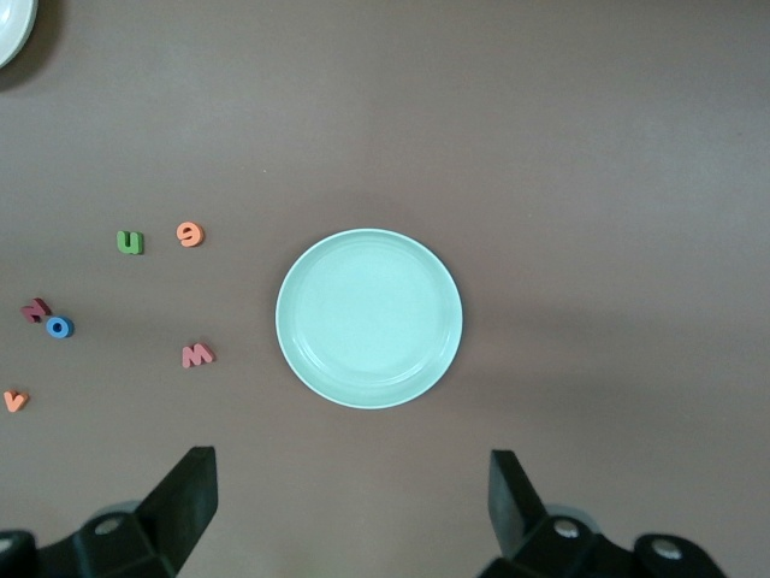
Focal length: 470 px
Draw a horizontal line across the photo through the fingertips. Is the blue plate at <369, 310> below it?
no
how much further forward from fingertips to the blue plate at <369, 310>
35 centimetres
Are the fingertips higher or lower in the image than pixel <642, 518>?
higher
